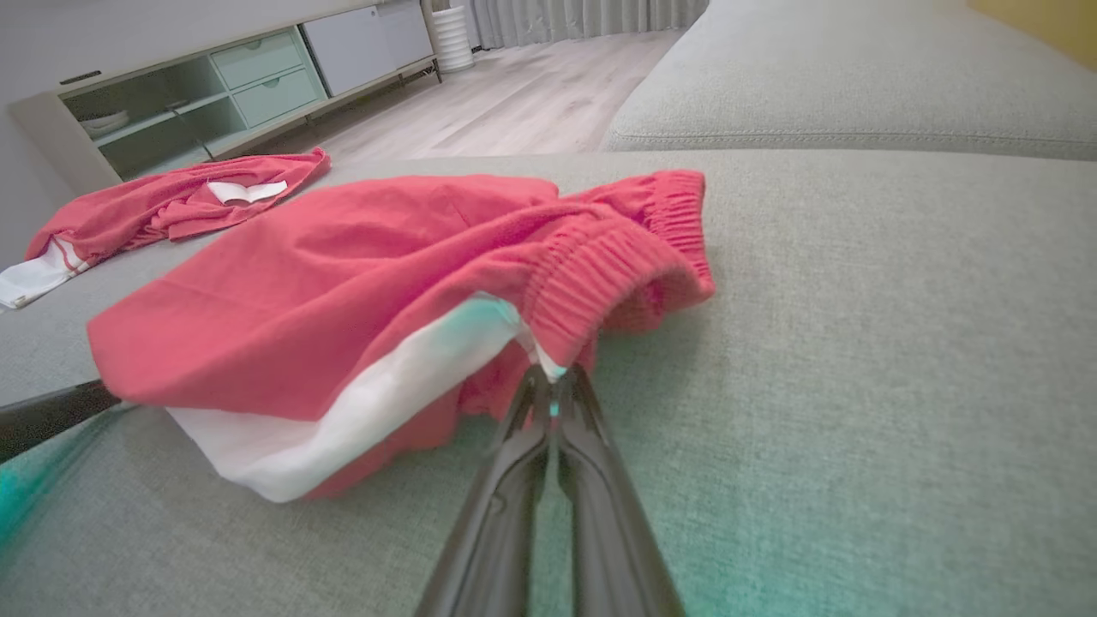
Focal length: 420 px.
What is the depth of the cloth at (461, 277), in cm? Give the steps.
Actual size ≈ 23.7 cm
Edges: (169, 414), (692, 171)
Size in the image = sqrt((692 - 169)^2 + (414 - 171)^2) = 577 px
Depth = focal length * actual size / size in the image = 420 * 23.7 / 577 = 17.3 cm
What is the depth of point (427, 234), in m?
0.168
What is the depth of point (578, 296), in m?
0.102
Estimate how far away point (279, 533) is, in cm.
13.8
